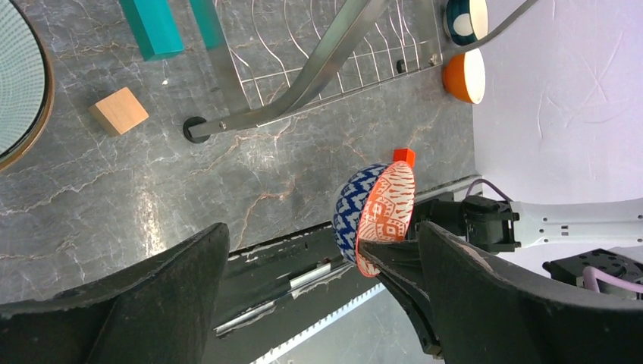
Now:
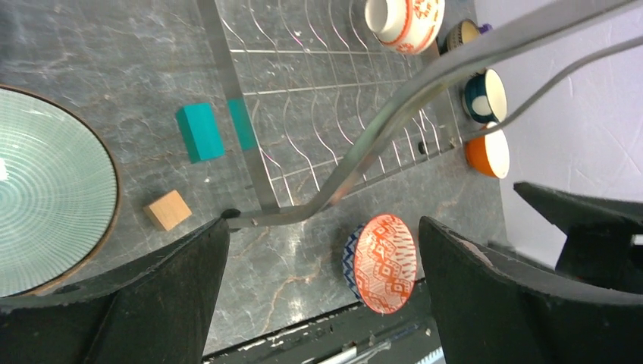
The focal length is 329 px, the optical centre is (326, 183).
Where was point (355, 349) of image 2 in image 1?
[329, 265]
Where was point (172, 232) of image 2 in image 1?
[127, 139]
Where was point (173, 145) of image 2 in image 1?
[118, 35]
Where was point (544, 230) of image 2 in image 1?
[509, 158]
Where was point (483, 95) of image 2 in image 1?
[466, 12]
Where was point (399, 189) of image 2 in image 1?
[376, 110]
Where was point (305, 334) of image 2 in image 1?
[280, 250]
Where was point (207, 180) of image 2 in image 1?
[165, 82]
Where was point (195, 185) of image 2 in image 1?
[150, 87]
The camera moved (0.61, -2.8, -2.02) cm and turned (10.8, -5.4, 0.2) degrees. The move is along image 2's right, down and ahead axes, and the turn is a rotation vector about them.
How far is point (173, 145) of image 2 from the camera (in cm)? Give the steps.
Match in image 1: (118, 35)
Lens distortion: small
Without the rotation = (118, 35) rotated by (-10.8, 5.4, -0.2) degrees = (170, 110)
Parallax in y = 110 − 145 = -35 px
Pixels from centre = 110 − 183 = -73 px
Depth = (focal length × move down − pixels from centre × move ahead) / parallax = (329 × (-2.8) − (-73) × (-2.02)) / (-35) = (-921.2 − 147.46) / (-35) = -1068.66 / (-35) = 30.5 cm
